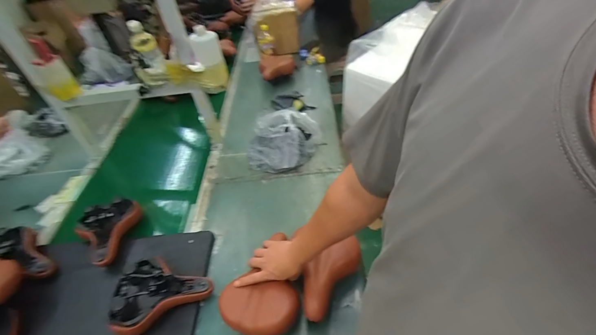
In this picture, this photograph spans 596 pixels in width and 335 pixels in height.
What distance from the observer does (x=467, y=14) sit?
0.244 meters

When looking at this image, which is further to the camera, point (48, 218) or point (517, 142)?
point (48, 218)

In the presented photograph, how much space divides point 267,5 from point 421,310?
5.990 ft

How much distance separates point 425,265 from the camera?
0.761ft

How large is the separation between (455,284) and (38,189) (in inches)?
67.29

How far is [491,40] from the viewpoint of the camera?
0.723ft

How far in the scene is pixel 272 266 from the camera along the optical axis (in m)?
0.696

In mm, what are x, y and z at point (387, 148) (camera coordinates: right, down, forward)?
(115, -25, 388)

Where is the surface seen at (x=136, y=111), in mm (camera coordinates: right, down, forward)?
(-884, -307, 1652)

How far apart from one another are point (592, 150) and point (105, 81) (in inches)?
92.96

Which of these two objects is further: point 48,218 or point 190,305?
point 48,218

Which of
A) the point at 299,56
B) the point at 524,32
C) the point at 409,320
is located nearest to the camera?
the point at 524,32

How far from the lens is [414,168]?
25.8cm

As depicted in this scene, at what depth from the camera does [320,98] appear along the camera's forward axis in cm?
142.7

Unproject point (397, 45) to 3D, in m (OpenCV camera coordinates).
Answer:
(0.450, -0.554, 1.365)

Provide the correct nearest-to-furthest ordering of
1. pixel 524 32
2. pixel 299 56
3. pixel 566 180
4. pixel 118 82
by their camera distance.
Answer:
pixel 566 180, pixel 524 32, pixel 299 56, pixel 118 82

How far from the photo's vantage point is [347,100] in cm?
143.8

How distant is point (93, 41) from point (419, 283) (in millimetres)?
2537

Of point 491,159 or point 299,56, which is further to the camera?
point 299,56

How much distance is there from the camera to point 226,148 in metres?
1.338

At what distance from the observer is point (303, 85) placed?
4.935 feet

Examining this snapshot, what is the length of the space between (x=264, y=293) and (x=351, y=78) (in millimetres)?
1020

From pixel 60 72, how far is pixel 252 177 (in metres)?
0.795
